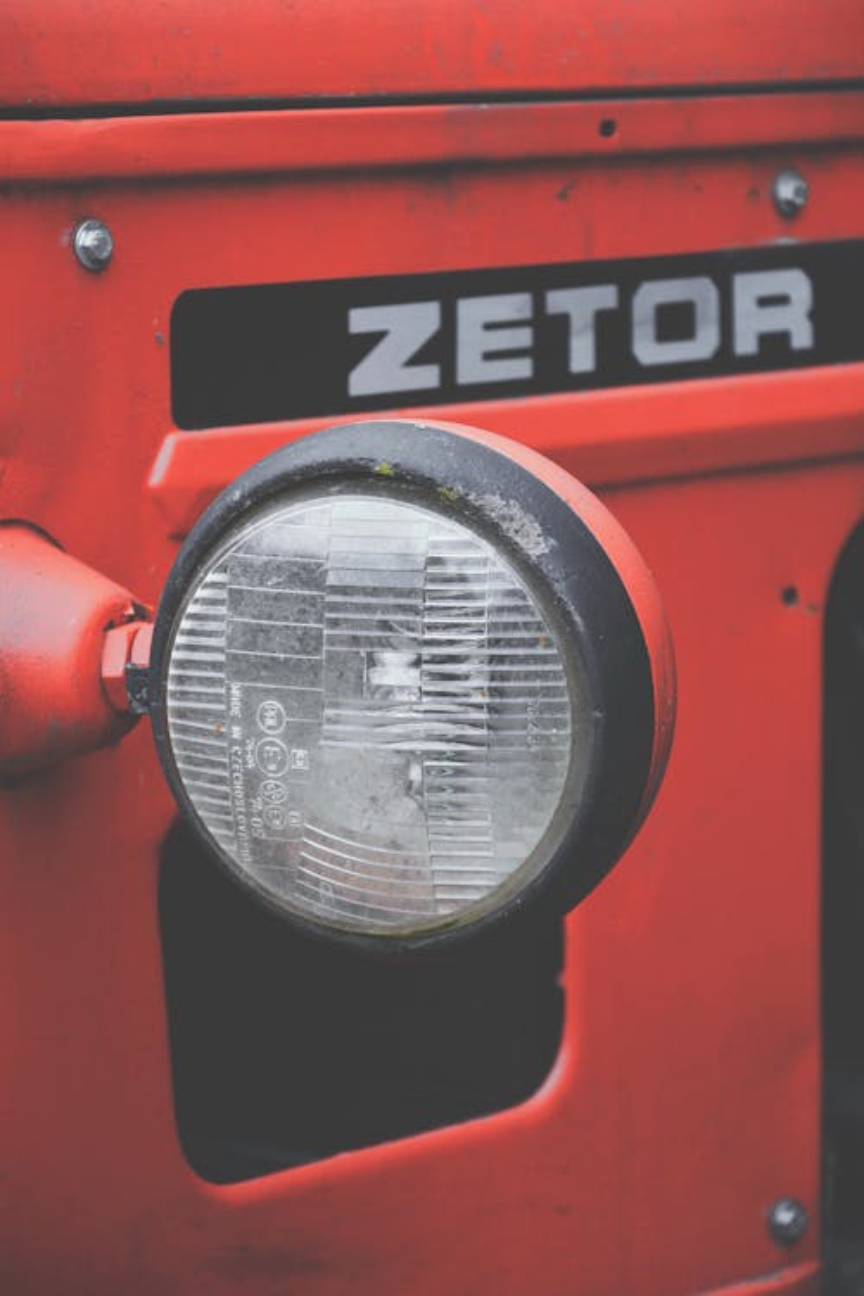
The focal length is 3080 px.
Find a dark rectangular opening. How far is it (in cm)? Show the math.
Position in the image: (336, 1027)
Endpoints: (170, 1016), (557, 1044)
Apparent span = sqrt((557 - 170)^2 + (1044 - 1016)^2) = 388 px
Physical span ≈ 17.1 cm
Distance from the camera = focal length * physical span / apparent span = 3080 * 17.1 / 388 = 135.7 cm
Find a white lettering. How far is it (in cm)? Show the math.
Position in the image: (394, 348)
Endpoints: (374, 394), (413, 301)
Apparent span = sqrt((413 - 374)^2 + (394 - 301)^2) = 101 px
Physical span ≈ 4.3 cm
Distance from the camera = focal length * physical span / apparent span = 3080 * 4.3 / 101 = 131.1 cm
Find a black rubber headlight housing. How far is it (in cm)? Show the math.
Position in the image: (410, 685)
Endpoints: (234, 482), (591, 887)
Apparent span = sqrt((591 - 234)^2 + (887 - 482)^2) = 540 px
Physical span ≈ 18.9 cm
Distance from the camera = focal length * physical span / apparent span = 3080 * 18.9 / 540 = 107.8 cm
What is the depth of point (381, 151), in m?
1.275
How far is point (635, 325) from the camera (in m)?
1.353
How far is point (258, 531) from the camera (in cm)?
109.1
